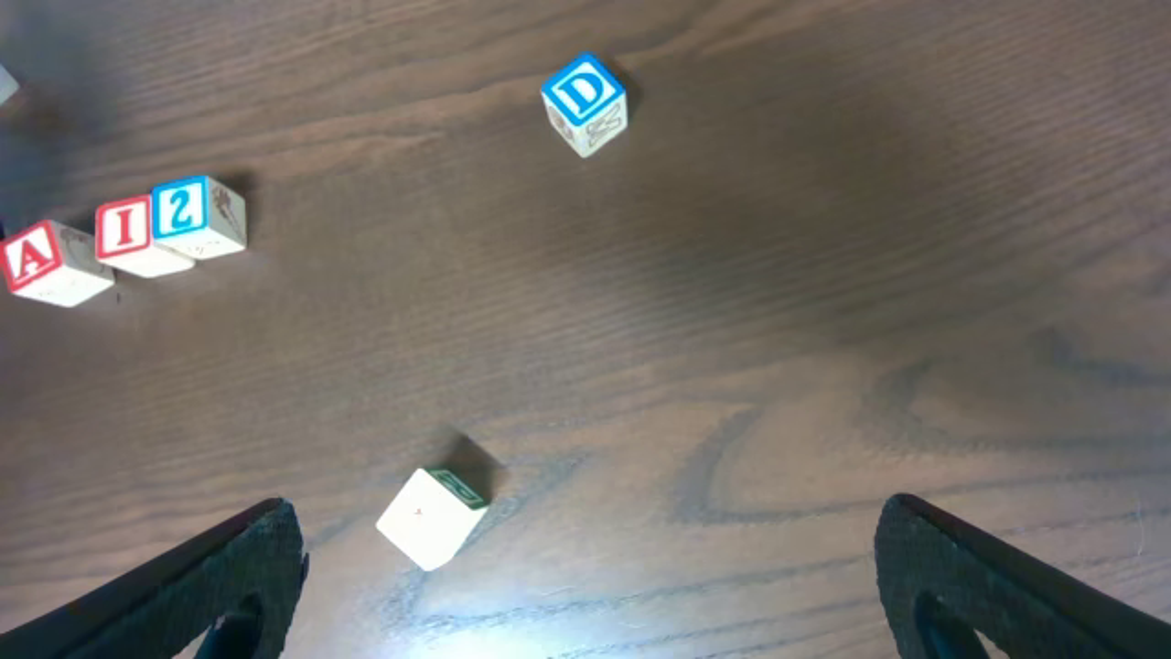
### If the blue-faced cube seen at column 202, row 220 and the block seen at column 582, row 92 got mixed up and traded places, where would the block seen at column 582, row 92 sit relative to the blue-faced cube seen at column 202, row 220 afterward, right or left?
Left.

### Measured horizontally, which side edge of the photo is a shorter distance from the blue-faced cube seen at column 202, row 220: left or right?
Left.

